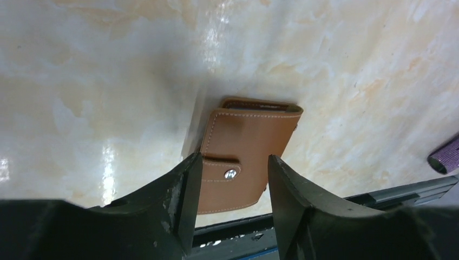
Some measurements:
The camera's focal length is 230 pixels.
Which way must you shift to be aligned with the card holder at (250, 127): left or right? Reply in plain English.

In the photo, the card holder at (250, 127) is found to the right of the gripper.

